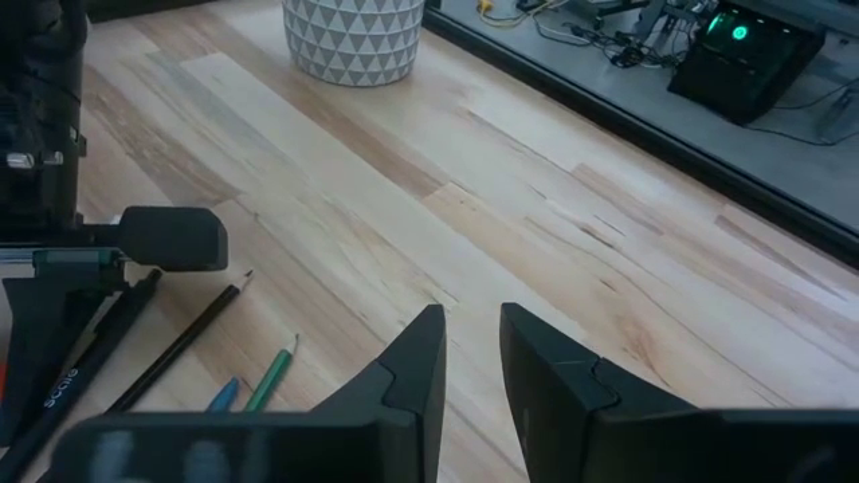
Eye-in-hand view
**On a mirror-reversed display of this view, which side of the green pencil at (263, 391) would the black pencil at (121, 317) show up on, left or right?**
Right.

**If this photo were rotated 90 degrees clockwise, would the green pencil at (263, 391) end up nearer the top or bottom?**
Top.

**A crop window starts centred on the image; to move it farther from the black pencil at (121, 317), should it slide left or right?**
Right.

**When packing items in order from the camera's right side to its left side, would the gripper be packed before the slim dark stick at (136, 391)?**
Yes.

